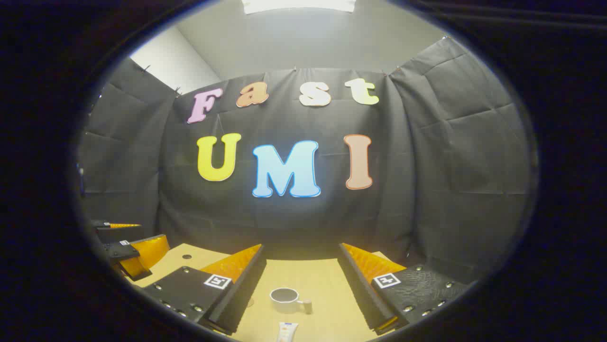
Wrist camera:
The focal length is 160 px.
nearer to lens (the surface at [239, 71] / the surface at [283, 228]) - the surface at [283, 228]
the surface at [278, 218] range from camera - 73.5 cm
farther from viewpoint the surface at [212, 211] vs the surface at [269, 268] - the surface at [212, 211]
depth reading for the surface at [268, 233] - 72.4 cm
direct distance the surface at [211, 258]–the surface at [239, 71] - 219.6 cm
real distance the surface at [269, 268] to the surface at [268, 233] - 22.2 cm
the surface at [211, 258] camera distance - 54.0 cm
